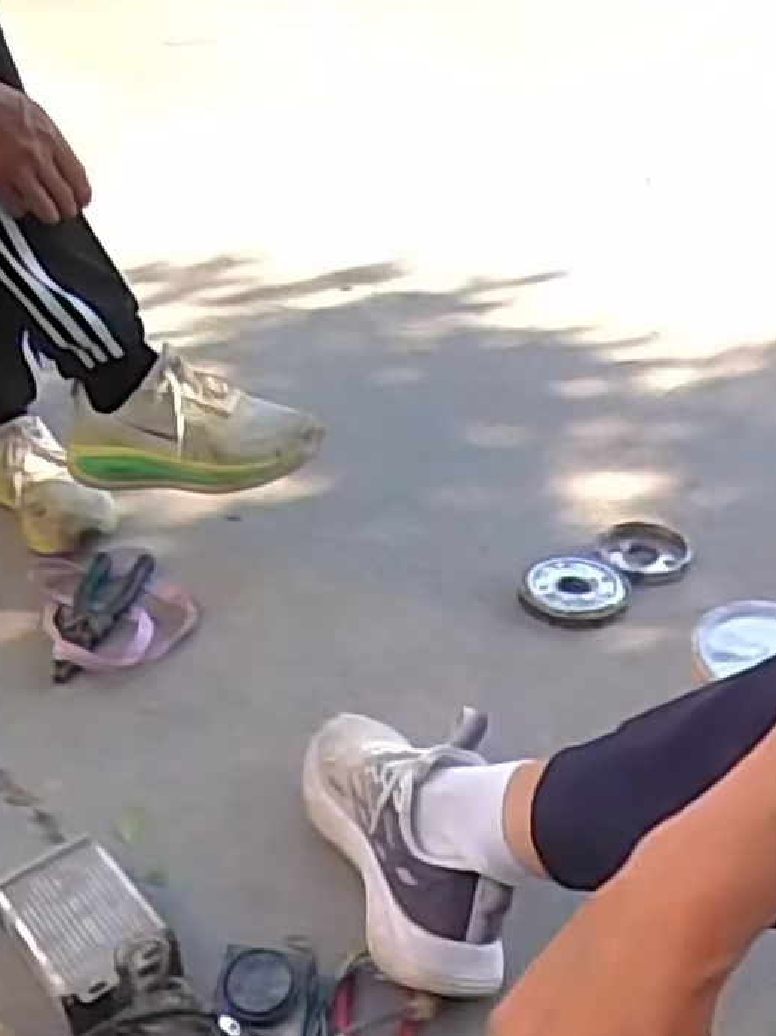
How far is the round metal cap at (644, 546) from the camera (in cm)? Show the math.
Opposite edges: (596, 551), (693, 551)
True size ≈ 10.4 cm
Size in pixels = 693 − 596 = 97 px
Focal length ≈ 1130 px
Depth = focal length × true size ÷ size in pixels = 1130 × 10.4 ÷ 97 = 121.2 cm
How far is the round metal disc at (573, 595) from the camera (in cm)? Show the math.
Opposite edges: (519, 586), (628, 595)
True size ≈ 11.1 cm
Size in pixels = √((628 − 519)² + (595 − 586)²) = 109 px
Depth = focal length × true size ÷ size in pixels = 1130 × 11.1 ÷ 109 = 115.1 cm
